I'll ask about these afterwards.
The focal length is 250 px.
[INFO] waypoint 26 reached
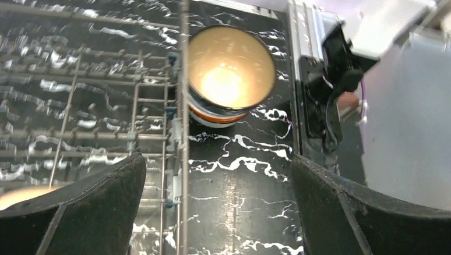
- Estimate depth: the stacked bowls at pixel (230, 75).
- Around 34.9 centimeters.
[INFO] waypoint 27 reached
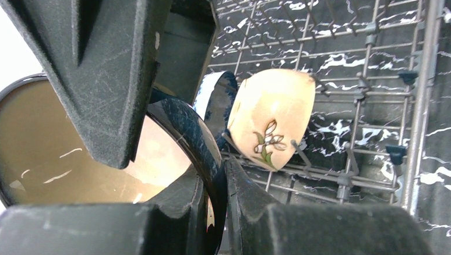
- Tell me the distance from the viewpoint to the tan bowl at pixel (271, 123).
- Somewhere near 23.8 centimeters.
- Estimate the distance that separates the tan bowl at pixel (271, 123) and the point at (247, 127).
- Estimated: 2.4 centimeters.
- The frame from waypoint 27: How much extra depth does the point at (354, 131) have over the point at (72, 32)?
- Approximately 21.9 centimeters.
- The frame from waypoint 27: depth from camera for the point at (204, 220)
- 10.6 centimeters from the camera.
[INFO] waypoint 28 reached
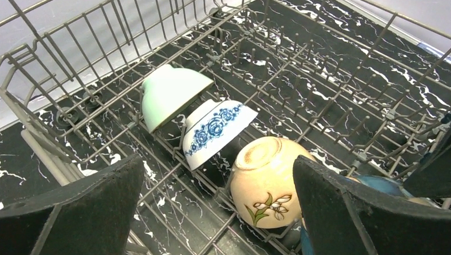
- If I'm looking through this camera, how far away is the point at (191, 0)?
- It's 50.7 centimeters away.
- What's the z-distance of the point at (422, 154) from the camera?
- Looks like 43.2 centimeters.
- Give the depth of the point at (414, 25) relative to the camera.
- The camera is 60.2 centimeters from the point at (414, 25).
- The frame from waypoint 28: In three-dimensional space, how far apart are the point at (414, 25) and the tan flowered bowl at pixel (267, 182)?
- 60.7 centimeters
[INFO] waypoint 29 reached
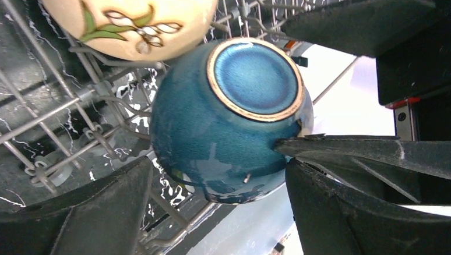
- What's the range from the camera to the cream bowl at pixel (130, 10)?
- Around 12.7 centimeters.
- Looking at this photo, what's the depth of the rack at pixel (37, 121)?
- Around 18.4 centimeters.
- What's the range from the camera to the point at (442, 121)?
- About 14.9 centimeters from the camera.
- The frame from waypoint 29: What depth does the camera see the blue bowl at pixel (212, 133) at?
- Roughly 13.8 centimeters from the viewpoint.
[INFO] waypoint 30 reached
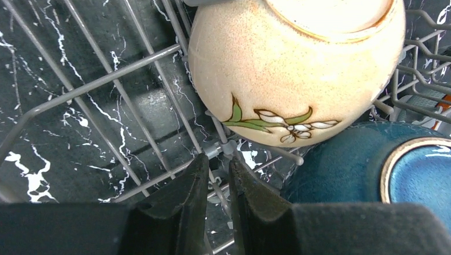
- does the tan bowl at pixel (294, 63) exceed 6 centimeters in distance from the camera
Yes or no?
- Yes.
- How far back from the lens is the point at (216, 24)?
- I'd say 11.0 centimeters.
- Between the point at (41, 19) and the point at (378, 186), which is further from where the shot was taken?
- Looks like the point at (41, 19).
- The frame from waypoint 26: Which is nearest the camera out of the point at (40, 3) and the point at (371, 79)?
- That's the point at (40, 3).
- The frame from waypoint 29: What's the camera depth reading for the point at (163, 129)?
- It's roughly 15.2 centimeters from the lens.
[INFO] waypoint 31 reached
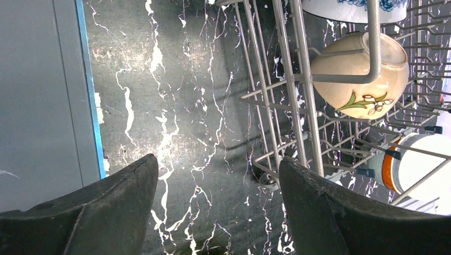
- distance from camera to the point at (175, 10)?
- 28.4 centimeters, roughly.
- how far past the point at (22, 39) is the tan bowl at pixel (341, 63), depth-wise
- That's about 10.1 centimeters.
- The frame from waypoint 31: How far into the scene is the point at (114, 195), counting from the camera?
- Roughly 8.8 centimeters.
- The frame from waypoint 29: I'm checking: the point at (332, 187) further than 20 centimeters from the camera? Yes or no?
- No.
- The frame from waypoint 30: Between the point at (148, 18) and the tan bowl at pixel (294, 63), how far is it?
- Just about 13.0 centimeters.
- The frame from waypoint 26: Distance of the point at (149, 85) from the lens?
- 43.4 centimeters.
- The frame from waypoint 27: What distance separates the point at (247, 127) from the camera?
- Roughly 25.0 centimeters.
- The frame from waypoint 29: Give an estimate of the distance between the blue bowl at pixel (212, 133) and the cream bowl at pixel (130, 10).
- Around 7.5 centimeters.
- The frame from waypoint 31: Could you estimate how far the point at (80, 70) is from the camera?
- It's roughly 21.2 centimeters from the lens.
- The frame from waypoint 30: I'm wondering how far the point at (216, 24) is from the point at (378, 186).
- roughly 10.1 centimeters
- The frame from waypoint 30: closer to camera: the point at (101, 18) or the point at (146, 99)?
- The point at (101, 18), by the look of it.
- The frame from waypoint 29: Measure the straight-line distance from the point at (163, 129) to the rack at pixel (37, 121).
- My estimate is 10.8 centimeters.
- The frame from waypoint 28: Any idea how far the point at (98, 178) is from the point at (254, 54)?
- Just about 49.6 centimeters.
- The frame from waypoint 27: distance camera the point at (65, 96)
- 7.8 centimeters from the camera.
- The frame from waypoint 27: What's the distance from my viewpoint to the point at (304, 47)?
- Its depth is about 40.4 centimeters.
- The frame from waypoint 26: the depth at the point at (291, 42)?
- About 58.1 centimeters from the camera.
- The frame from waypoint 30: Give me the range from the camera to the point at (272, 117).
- I'd estimate 11.7 centimeters.
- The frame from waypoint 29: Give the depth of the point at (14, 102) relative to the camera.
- The depth is 20.1 centimeters.
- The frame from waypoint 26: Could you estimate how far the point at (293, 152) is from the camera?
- Around 43.8 centimeters.
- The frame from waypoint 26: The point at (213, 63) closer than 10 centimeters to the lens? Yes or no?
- No.
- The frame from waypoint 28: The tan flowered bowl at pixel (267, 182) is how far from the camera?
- It's 26.5 centimeters away.
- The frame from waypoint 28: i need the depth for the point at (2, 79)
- Looks like 40.2 centimeters.
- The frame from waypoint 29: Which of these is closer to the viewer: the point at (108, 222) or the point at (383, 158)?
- The point at (108, 222) is in front.
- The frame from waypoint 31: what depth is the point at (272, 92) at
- I'd estimate 36.8 centimeters.
